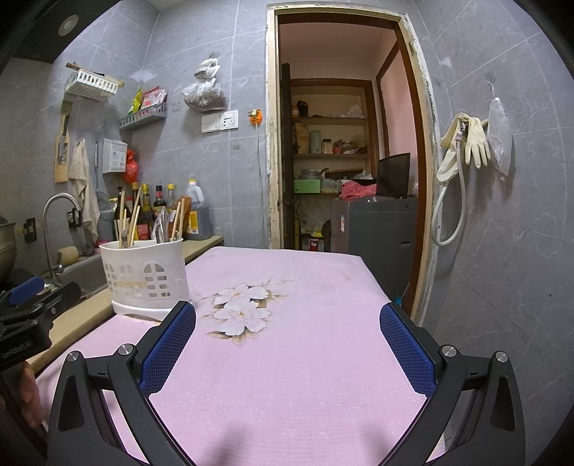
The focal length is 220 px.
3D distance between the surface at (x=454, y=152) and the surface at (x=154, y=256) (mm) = 994
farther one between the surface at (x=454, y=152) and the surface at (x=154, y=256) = surface at (x=454, y=152)
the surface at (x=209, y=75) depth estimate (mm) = 713
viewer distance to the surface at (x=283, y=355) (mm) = 246
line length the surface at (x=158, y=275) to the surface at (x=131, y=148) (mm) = 1029
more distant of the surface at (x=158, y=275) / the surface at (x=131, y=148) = surface at (x=131, y=148)
